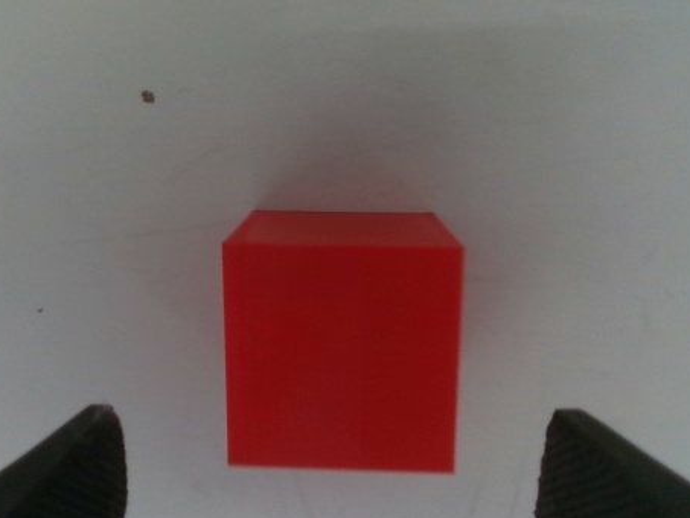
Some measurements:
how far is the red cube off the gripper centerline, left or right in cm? Right by 0.3 centimetres
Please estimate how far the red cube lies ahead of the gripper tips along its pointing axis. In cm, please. 1.9 centimetres
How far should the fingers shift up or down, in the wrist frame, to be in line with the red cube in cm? Up by 1.5 centimetres
